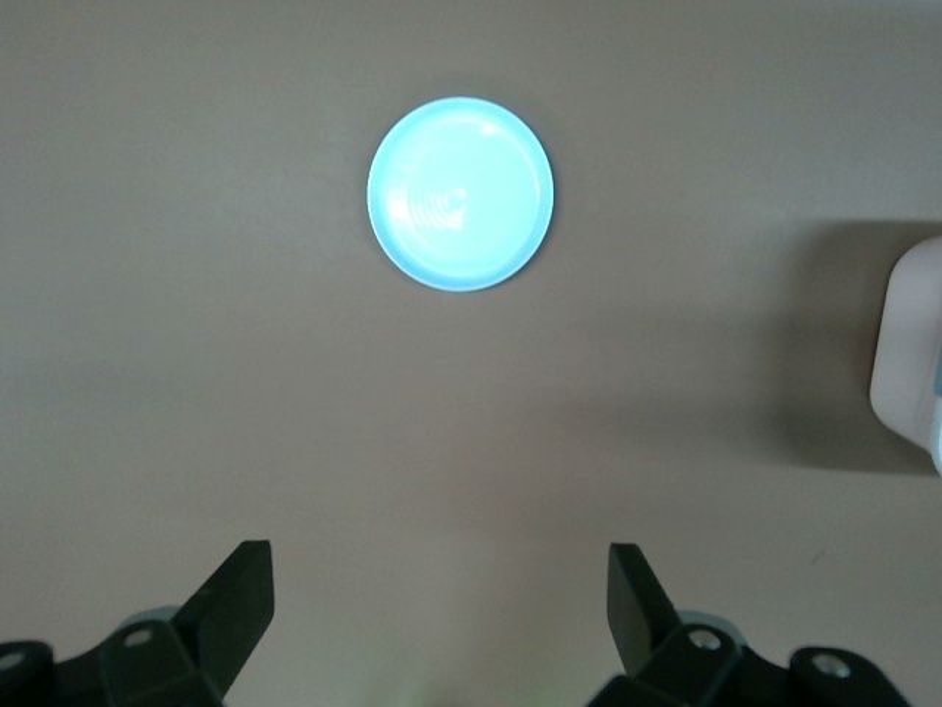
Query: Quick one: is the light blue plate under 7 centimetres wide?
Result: nope
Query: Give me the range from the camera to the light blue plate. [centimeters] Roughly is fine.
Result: 57 centimetres
